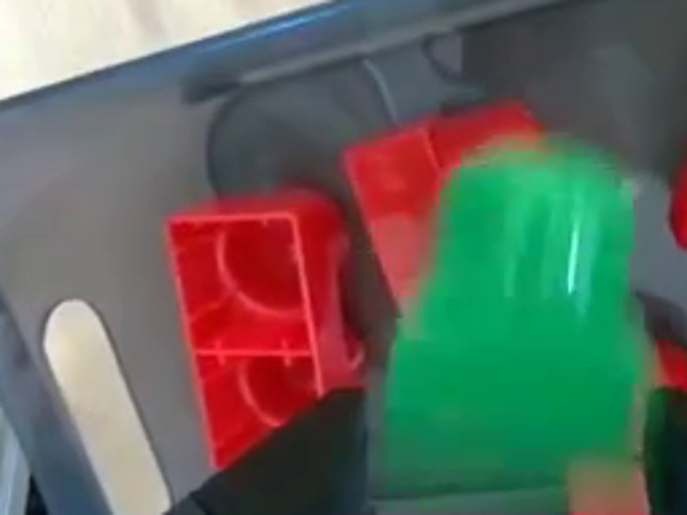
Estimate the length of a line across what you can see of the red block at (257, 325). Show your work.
Physical span ≈ 3.6 cm
Opposite edges: (188, 339), (341, 310)
Span in the image = sqrt((341 - 188)^2 + (339 - 310)^2) = 156 px
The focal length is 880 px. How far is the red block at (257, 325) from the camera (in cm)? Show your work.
Distance = focal length * physical span / span in the image = 880 * 3.6 / 156 = 20.3 cm
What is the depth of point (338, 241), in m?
0.201
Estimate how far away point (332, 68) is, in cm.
21.6
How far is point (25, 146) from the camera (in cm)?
16.4
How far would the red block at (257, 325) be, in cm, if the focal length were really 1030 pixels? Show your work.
Distance = focal length * physical span / span in the image = 1030 * 3.6 / 156 = 23.8 cm
